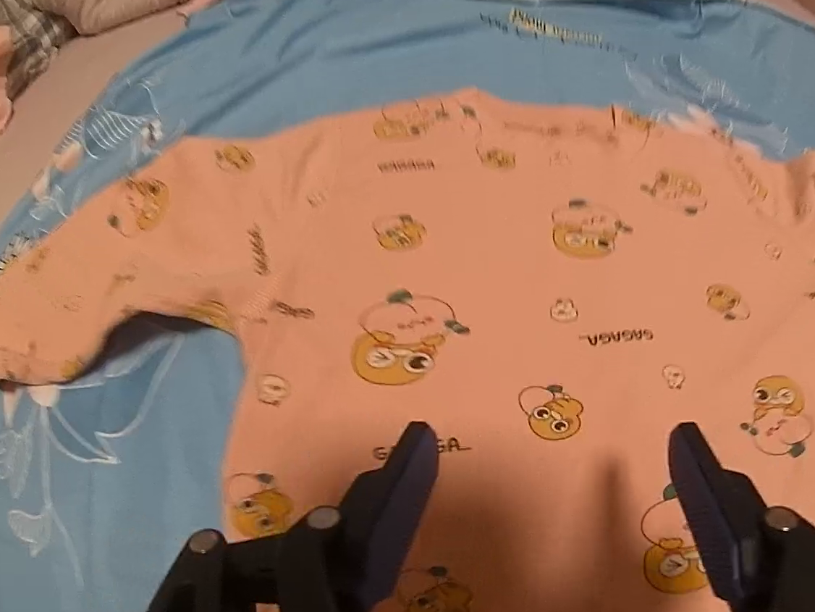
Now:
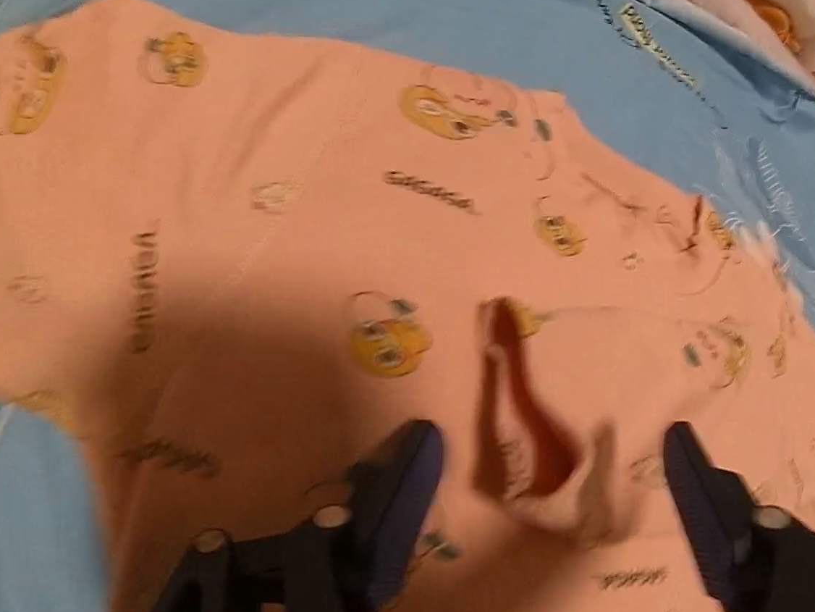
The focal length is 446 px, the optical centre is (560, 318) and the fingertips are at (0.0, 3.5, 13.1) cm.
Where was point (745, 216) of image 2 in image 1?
[671, 107]
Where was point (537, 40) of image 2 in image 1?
[451, 65]
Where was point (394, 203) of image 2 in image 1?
[387, 178]
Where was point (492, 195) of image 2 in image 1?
[445, 154]
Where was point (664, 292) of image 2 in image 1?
[596, 169]
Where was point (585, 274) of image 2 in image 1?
[524, 174]
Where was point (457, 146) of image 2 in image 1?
[415, 140]
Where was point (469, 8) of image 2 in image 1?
[397, 67]
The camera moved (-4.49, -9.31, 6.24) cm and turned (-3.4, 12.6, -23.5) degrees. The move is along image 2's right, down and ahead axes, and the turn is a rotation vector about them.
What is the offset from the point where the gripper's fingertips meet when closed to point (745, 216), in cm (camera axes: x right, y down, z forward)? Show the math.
In image 1: (671, 107)
Lens distortion: too large to triangulate
Depth by eye ≈ 30.7 cm
Right of the camera ≈ 13.9 cm
Down from the camera ≈ -7.6 cm
From the fingertips = (right, down, depth) - fingertips = (13.9, -7.6, 30.7) - (0.0, 3.5, 13.1) = (13.9, -11.1, 17.6) cm
Between the fingers? no
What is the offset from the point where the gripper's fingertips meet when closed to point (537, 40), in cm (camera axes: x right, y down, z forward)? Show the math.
In image 1: (451, 65)
Lens distortion: too large to triangulate
Depth by eye ≈ 21.3 cm
Right of the camera ≈ -1.3 cm
Down from the camera ≈ -15.5 cm
From the fingertips = (right, down, depth) - fingertips = (-1.3, -15.5, 21.3) - (0.0, 3.5, 13.1) = (-1.3, -19.0, 8.2) cm
Between the fingers? no
